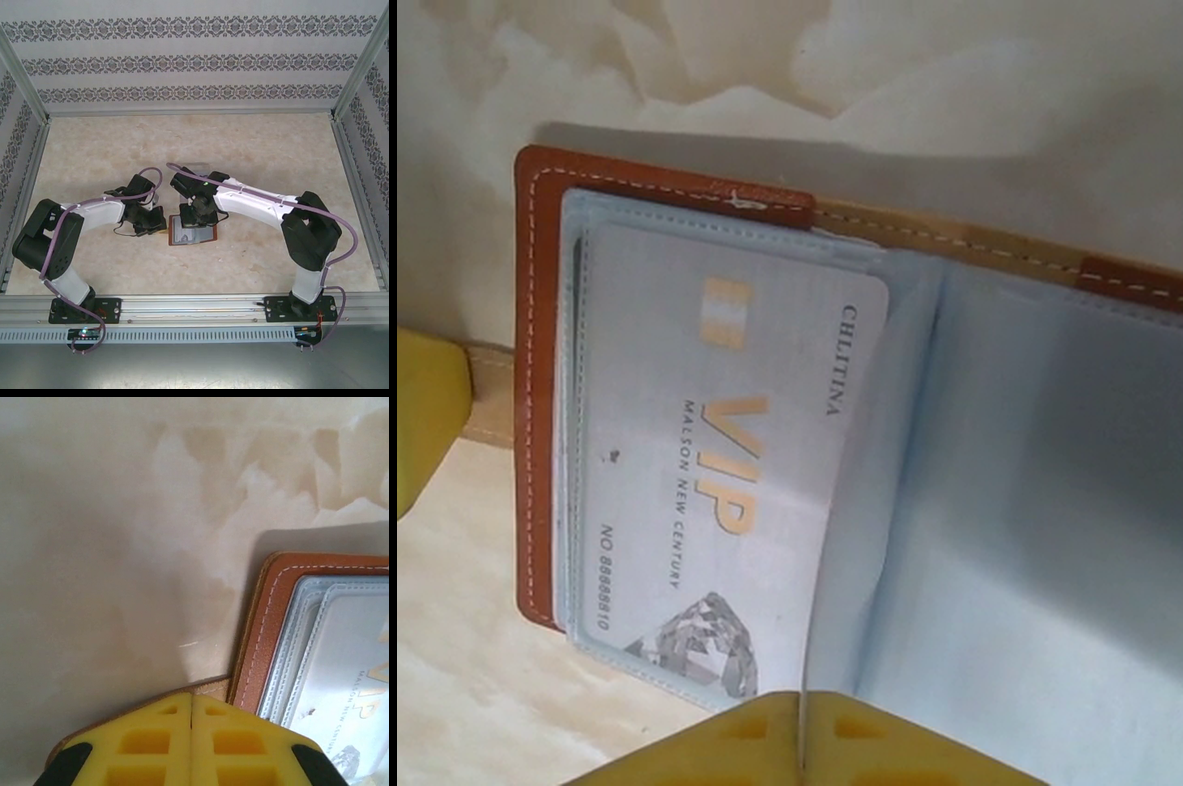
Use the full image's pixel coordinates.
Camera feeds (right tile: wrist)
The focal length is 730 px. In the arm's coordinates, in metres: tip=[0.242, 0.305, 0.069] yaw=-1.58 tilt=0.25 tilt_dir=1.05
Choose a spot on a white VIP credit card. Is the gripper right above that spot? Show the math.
White VIP credit card: at (718, 538)
Where the gripper would land: (857, 563)
Offset right in the image ≈ -0.027 m
Offset up in the image ≈ 0.003 m
Image right, in the arm's axes = (cos(yaw), sin(yaw)) = (cos(-1.58), sin(-1.58)) = (-0.009, -1.000)
Image up, in the arm's axes = (-sin(yaw), cos(yaw)) = (1.000, -0.009)
Move = offset right * image right + offset up * image up = -0.027 * (-0.009, -1.000) + 0.003 * (1.000, -0.009) = (0.003, 0.027) m
Goal = tip + move = (0.242, 0.305) + (0.003, 0.027) = (0.245, 0.332) m
Length of the move = sqrt(0.003^2 + 0.027^2) = 0.027 m
Lined up (within 0.02 m)? 0.027 >= 0.02, so no
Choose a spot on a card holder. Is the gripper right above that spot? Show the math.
Card holder: at (1078, 519)
Where the gripper would land: (857, 563)
Offset right in the image ≈ 0.038 m
Offset up in the image ≈ 0.013 m
Image right, in the arm's axes = (cos(yaw), sin(yaw)) = (cos(-1.58), sin(-1.58)) = (-0.009, -1.000)
Image up, in the arm's axes = (-sin(yaw), cos(yaw)) = (1.000, -0.009)
Move = offset right * image right + offset up * image up = 0.038 * (-0.009, -1.000) + 0.013 * (1.000, -0.009) = (0.013, -0.038) m
Goal = tip + move = (0.242, 0.305) + (0.013, -0.038) = (0.255, 0.267) m
Length of the move = sqrt(0.013^2 + (-0.038)^2) = 0.040 m
Lined up (within 0.02 m)? 0.040 >= 0.02, so no
